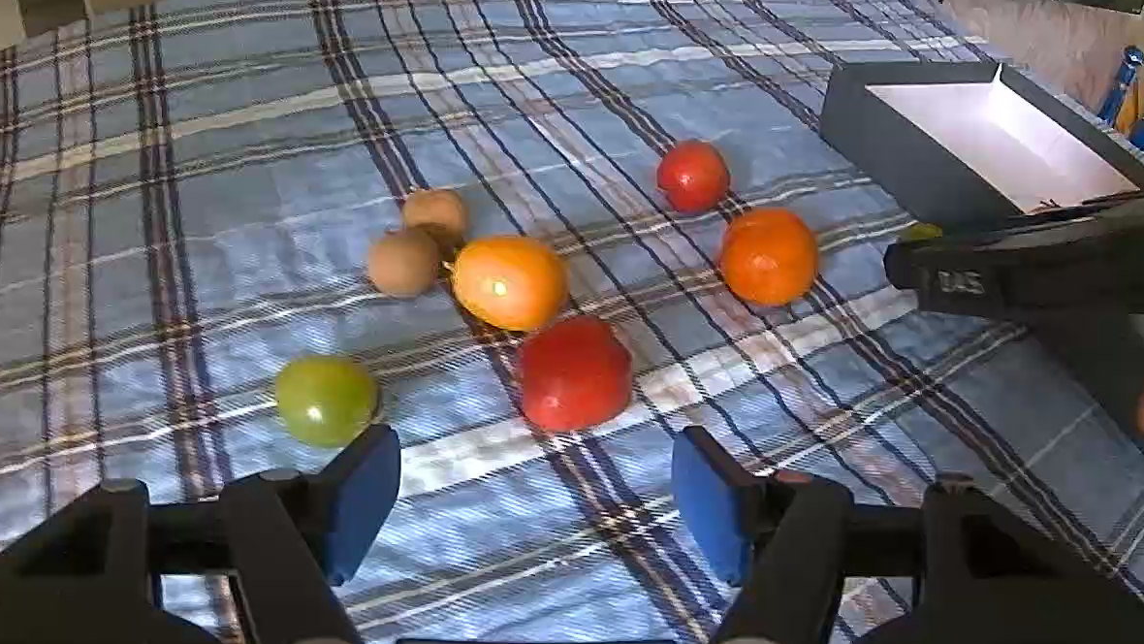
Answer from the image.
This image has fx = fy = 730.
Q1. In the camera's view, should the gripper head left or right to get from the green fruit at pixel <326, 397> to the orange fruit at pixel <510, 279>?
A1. right

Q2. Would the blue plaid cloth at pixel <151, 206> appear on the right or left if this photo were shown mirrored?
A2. right

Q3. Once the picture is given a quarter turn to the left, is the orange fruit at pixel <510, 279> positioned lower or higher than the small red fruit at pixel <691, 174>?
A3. lower

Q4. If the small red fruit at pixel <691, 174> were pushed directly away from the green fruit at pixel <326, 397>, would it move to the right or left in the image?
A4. right

